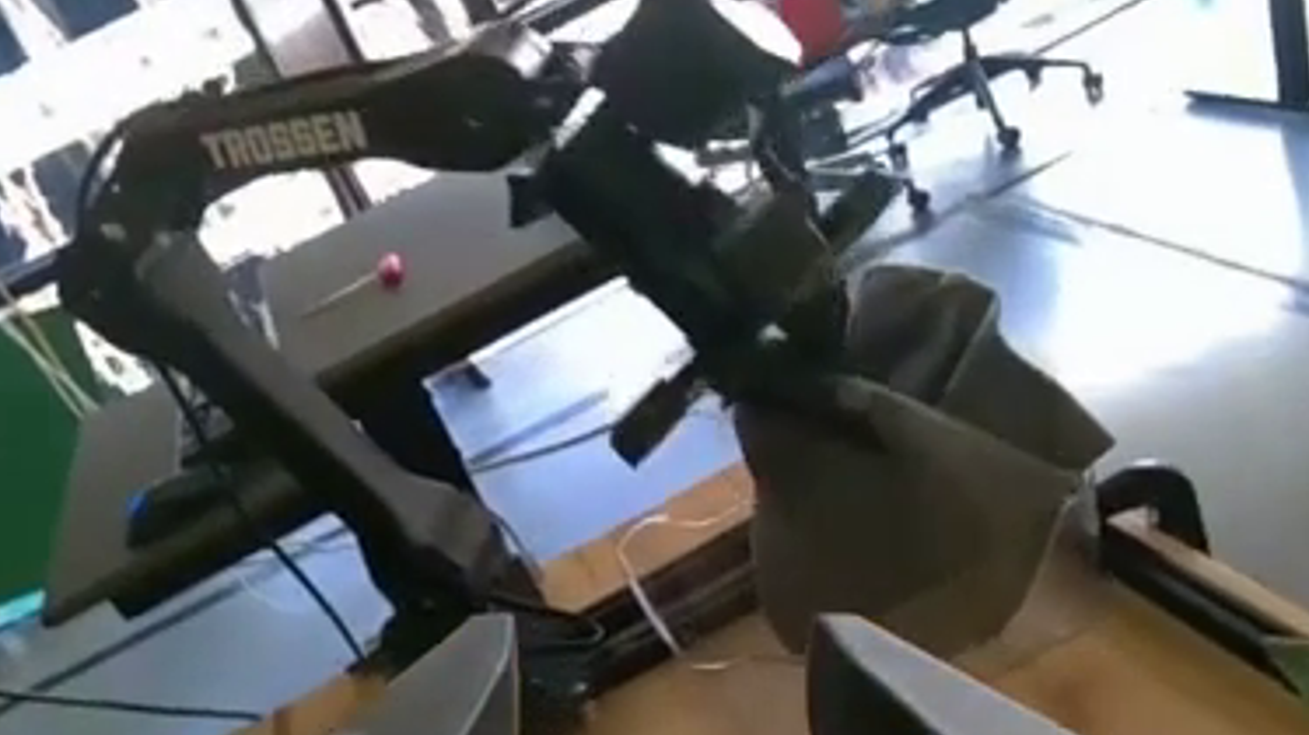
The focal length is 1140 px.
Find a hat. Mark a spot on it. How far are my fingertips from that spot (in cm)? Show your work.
Where the fingertips would meet: at (683, 657), depth ≈ 10.9 cm
Hat: at (904, 481), depth ≈ 58.7 cm
Ahead = object depth - fingertip depth = 58.7 - 10.9 = 47.8 cm
Right of the fingertips ≈ 16.1 cm
Down from the fingertips ≈ -1.0 cm
Straight-line distance = √(ahead² + right² + down²) = √(47.8² + 16.1² + (-1.0)²) = 50.4 cm
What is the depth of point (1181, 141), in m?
3.27
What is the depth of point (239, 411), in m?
0.67
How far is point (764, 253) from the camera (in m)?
0.50
